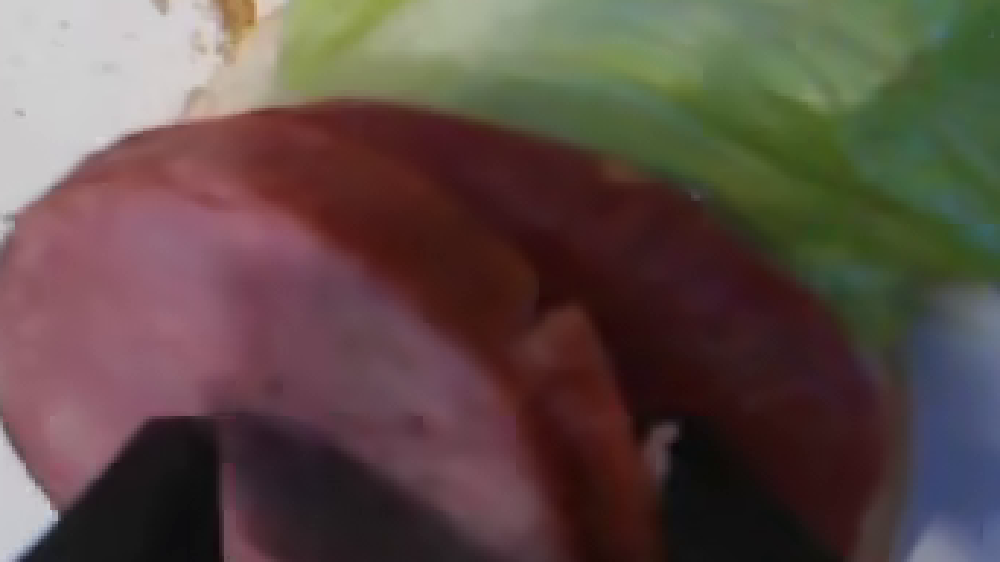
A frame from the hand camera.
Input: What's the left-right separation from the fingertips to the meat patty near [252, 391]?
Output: Relative to the jaws, the side-to-side position of the meat patty near [252, 391] is 1.4 cm to the left.
